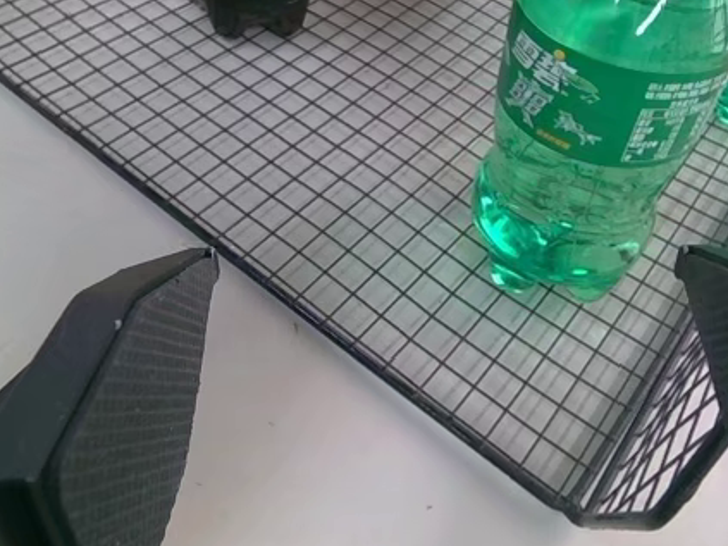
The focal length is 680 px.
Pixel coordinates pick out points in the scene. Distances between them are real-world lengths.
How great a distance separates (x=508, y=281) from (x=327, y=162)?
86mm

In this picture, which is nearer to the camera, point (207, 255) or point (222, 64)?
point (207, 255)

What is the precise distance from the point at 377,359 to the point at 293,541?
0.06 metres

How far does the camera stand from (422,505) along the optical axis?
0.659 feet

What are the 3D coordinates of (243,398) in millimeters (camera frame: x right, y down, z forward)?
(-37, 38, 213)

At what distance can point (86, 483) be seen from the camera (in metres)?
0.06

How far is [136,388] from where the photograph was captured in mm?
74

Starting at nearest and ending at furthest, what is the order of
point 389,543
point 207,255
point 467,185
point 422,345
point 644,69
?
point 207,255
point 644,69
point 389,543
point 422,345
point 467,185

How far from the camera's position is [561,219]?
0.22 meters

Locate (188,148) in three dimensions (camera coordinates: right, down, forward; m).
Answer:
(-0.069, -0.049, 0.267)

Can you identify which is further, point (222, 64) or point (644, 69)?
point (222, 64)

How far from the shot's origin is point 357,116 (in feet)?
0.94

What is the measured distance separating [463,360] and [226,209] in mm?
102

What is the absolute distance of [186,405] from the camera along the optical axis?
0.09 meters

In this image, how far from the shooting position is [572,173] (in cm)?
19.5

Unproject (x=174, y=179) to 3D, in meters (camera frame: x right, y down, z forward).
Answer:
(-0.071, -0.035, 0.258)

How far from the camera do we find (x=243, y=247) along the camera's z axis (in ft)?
0.80

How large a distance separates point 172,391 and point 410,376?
0.14 m

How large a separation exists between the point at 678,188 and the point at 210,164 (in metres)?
0.20

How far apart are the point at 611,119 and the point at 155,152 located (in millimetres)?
171

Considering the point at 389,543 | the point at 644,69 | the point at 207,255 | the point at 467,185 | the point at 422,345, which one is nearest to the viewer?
the point at 207,255

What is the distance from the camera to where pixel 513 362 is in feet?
0.76
